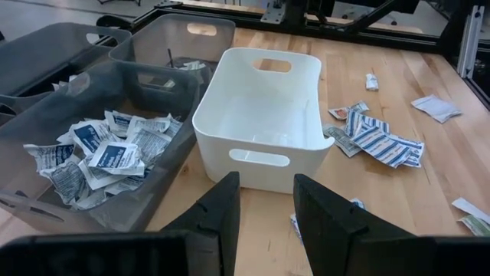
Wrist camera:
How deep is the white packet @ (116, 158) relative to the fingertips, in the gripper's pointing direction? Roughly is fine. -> 13 centimetres.
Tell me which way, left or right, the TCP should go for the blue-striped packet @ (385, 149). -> Right.
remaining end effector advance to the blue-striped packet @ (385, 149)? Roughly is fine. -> 21 centimetres.
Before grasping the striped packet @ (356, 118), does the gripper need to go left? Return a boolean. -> False
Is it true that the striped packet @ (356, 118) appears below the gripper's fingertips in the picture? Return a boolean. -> False.
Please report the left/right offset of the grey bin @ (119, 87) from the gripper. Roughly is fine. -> 18 centimetres to the left.
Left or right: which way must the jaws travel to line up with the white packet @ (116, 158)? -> Left.
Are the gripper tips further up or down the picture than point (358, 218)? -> Up.
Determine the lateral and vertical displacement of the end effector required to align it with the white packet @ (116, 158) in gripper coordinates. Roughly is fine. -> 14 centimetres to the left, 5 centimetres down.
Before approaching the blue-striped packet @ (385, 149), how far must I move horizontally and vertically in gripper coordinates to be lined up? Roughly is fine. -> 17 centimetres to the right, 7 centimetres down.
